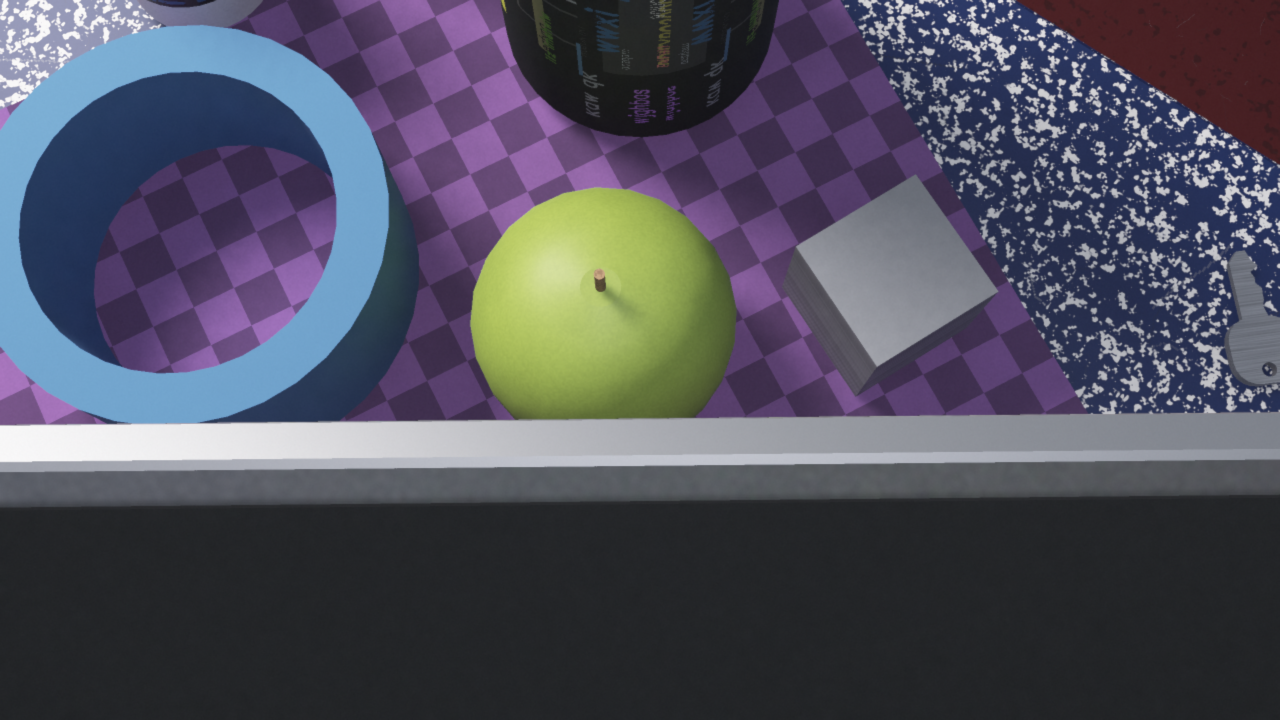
[request] Report the depth value at the key near (1251, 328).
[reply] The depth is 383 millimetres.
[request] For this image, determine the depth of the cube near (886, 285).
[reply] Estimated at 349 millimetres.
[request] Depth to the surface at (684, 363), please.
[reply] About 330 millimetres from the camera.
[request] What's the distance from my viewpoint to the surface at (762, 449)?
[reply] Looks like 189 millimetres.
[request] Of the surface at (1013, 149) and the surface at (646, 345), which sits deeper in the scene?
[reply] My answer is the surface at (1013, 149).
[request] The key near (1251, 328) to the cube near (886, 285), how far?
[reply] The distance is about 109 millimetres.
[request] The surface at (1049, 285) and the surface at (46, 82): distance?
[reply] roughly 264 millimetres
[request] What is the depth value of the surface at (46, 82)?
[reply] Estimated at 349 millimetres.
